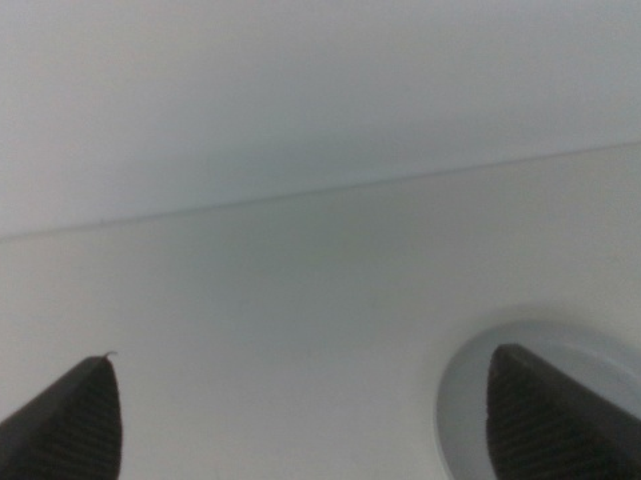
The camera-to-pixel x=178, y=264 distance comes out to 54.6cm.
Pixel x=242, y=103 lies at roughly 50.1cm from the camera.
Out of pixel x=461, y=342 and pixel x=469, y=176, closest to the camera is pixel x=461, y=342.
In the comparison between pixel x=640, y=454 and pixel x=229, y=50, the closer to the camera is pixel x=640, y=454.
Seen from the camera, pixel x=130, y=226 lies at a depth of 57.3cm.
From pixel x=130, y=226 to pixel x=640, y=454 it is 54.3cm.
